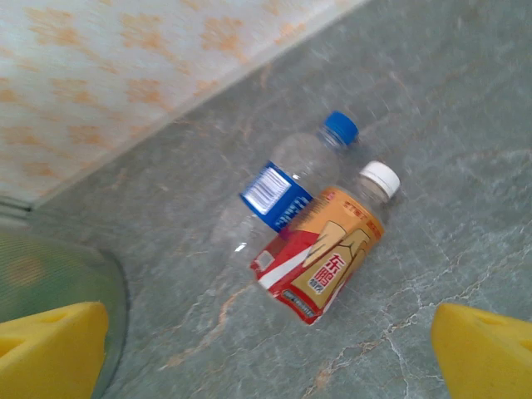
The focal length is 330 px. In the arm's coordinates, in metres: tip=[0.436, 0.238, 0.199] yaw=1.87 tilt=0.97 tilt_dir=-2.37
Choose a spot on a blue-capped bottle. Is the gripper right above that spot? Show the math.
Blue-capped bottle: at (302, 166)
Where the gripper would land: (408, 320)
Offset right in the image ≈ -0.055 m
Offset up in the image ≈ 0.118 m
Image right, in the arm's axes = (cos(yaw), sin(yaw)) = (cos(1.87), sin(1.87)) = (-0.295, 0.956)
Image up, in the arm's axes = (-sin(yaw), cos(yaw)) = (-0.956, -0.295)
Move = offset right × image right + offset up × image up = -0.055 × (-0.295, 0.956) + 0.118 × (-0.956, -0.295) = (-0.097, -0.087) m
New position = tip + move = (0.436, 0.238) + (-0.097, -0.087) = (0.339, 0.151) m
Distance to move = √((-0.097)² + (-0.087)²) = 0.130 m
Lined up (within 0.02 m)? 0.130 ≥ 0.02, so no
